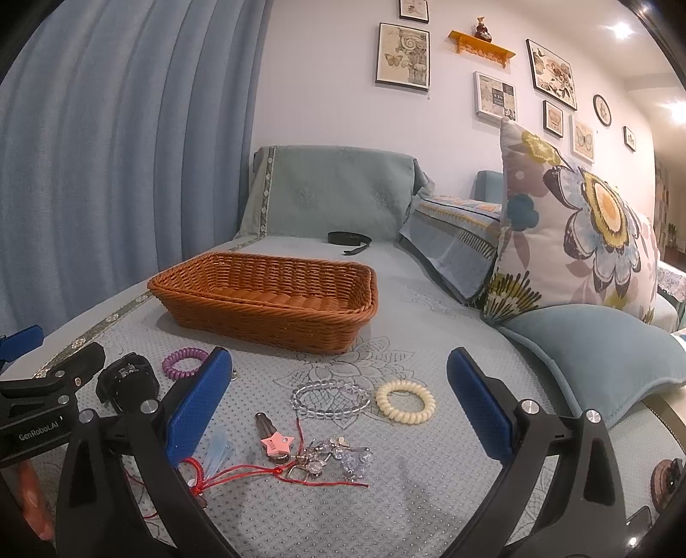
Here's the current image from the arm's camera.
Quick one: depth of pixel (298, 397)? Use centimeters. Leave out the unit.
22
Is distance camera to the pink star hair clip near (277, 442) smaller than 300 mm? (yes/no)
Yes
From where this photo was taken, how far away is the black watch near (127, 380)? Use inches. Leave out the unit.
6
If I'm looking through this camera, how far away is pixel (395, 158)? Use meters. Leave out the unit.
1.16
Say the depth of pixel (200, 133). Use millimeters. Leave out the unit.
730
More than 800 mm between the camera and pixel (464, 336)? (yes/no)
No
